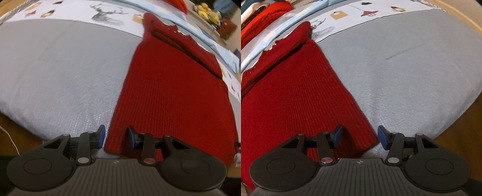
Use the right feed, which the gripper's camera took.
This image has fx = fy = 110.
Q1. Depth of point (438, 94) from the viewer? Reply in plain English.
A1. The depth is 16.9cm.

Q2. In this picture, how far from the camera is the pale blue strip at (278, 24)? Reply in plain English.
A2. The camera is 50.7cm from the pale blue strip at (278, 24).

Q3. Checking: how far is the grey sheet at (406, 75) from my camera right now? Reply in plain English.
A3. It's 19.7cm away.

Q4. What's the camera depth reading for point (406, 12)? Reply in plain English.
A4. Roughly 31.6cm.

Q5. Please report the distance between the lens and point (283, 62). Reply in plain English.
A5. Depth: 28.1cm.

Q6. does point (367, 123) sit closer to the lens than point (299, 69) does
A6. Yes.

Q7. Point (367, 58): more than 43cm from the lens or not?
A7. No.

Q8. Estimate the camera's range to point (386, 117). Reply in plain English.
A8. Somewhere near 17.1cm.

